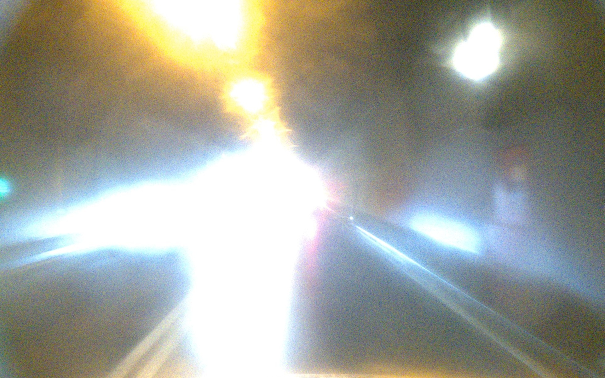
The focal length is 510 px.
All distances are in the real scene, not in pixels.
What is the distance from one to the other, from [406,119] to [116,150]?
34.2 feet

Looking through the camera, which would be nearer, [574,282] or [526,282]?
[574,282]

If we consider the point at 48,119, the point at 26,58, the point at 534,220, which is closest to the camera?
the point at 534,220

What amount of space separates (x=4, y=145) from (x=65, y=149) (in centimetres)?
331

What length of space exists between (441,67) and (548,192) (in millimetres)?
5364

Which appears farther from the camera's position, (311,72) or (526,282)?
(311,72)

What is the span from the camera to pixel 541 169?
8104 mm

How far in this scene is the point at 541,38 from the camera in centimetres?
762

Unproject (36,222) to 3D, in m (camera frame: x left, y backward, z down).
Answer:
(6.75, -12.66, 0.86)

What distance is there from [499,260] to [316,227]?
678 inches

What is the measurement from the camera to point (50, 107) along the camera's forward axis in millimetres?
13109

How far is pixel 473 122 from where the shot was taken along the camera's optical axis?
11.1 meters

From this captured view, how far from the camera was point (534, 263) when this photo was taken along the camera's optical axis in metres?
7.92

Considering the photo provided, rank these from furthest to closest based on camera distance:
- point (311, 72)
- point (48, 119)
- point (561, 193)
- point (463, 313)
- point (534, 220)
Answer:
point (311, 72) → point (48, 119) → point (534, 220) → point (561, 193) → point (463, 313)

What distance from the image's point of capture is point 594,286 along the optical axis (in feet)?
20.7

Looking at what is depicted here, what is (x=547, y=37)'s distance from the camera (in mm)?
7485

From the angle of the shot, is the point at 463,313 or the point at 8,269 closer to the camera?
the point at 463,313

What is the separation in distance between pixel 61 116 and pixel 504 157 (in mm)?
11152

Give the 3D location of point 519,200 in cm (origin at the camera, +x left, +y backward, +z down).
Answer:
(-383, -917, 25)

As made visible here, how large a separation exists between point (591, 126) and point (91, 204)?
580 inches

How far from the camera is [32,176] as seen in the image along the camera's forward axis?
12.6m

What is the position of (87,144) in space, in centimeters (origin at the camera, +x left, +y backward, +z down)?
(697, -1612, -124)

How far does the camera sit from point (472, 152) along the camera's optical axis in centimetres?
1109
